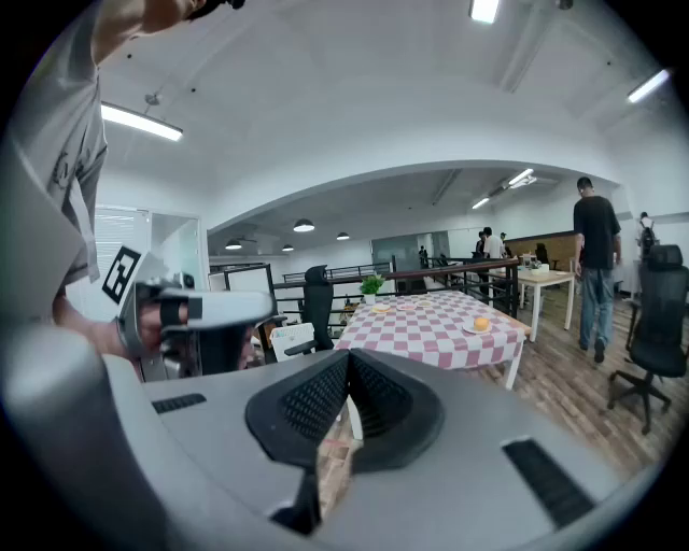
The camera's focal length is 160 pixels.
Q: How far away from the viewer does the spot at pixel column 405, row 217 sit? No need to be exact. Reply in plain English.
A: The image puts the spot at pixel column 405, row 217 at a depth of 635 centimeters.
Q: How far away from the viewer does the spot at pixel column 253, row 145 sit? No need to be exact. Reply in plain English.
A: The image puts the spot at pixel column 253, row 145 at a depth of 205 centimeters.
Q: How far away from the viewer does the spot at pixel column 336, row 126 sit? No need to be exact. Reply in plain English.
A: The image puts the spot at pixel column 336, row 126 at a depth of 168 centimeters.
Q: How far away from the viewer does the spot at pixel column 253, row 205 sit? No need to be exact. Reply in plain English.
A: The image puts the spot at pixel column 253, row 205 at a depth of 212 centimeters.
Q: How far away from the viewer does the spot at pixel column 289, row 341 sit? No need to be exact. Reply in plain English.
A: The image puts the spot at pixel column 289, row 341 at a depth of 114 centimeters.
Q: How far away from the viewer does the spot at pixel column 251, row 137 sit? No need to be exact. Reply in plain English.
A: The image puts the spot at pixel column 251, row 137 at a depth of 204 centimeters.
